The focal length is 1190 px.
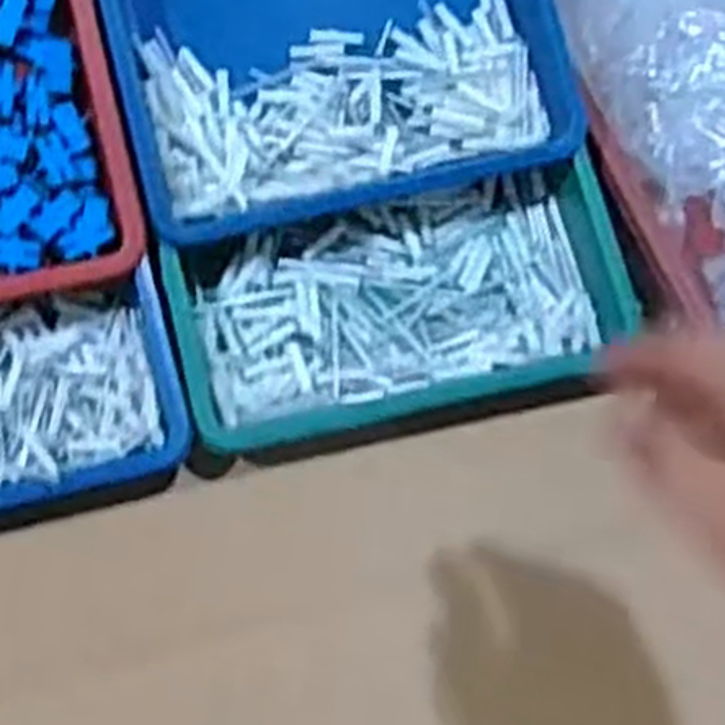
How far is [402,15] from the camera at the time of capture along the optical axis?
2.124 ft

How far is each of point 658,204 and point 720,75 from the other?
0.257 feet

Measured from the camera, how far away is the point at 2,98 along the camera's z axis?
1.973 feet

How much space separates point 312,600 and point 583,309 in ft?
0.681

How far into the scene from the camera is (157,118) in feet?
2.023

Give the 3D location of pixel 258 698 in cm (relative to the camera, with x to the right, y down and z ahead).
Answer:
(-5.3, 16.2, 60.3)

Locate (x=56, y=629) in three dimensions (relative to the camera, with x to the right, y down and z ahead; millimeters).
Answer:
(-154, 134, 601)

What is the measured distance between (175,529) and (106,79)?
0.234 metres

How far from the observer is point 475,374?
0.641 metres

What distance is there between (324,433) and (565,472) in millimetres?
122

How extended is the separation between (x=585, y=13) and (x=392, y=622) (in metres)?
0.347

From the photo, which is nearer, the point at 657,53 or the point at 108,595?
the point at 108,595

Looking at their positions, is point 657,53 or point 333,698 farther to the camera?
point 657,53

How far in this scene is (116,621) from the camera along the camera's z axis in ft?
1.982

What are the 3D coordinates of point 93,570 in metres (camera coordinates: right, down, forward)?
(-0.137, 0.106, 0.609)

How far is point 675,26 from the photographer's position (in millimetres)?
671

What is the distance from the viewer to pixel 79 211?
607mm

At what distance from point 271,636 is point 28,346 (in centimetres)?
19.3

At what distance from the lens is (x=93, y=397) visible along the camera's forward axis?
0.618 meters

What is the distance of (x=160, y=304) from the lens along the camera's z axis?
60.9 centimetres
